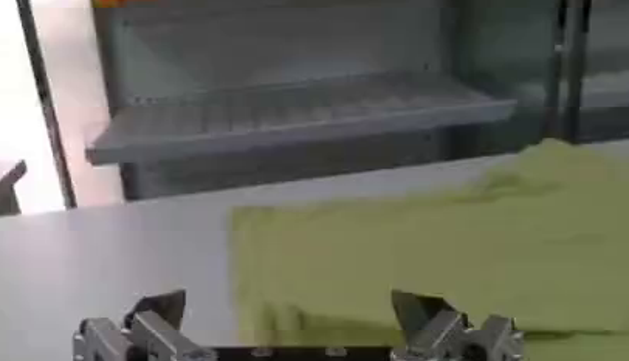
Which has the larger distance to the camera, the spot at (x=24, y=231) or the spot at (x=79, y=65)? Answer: the spot at (x=79, y=65)
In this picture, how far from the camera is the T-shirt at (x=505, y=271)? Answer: 40.2 centimetres
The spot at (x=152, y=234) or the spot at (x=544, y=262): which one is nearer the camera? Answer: the spot at (x=544, y=262)
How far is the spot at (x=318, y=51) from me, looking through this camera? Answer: 137.1 centimetres
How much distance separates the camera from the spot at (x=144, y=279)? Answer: 41.4 centimetres
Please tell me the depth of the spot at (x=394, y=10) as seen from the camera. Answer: 137.0 centimetres
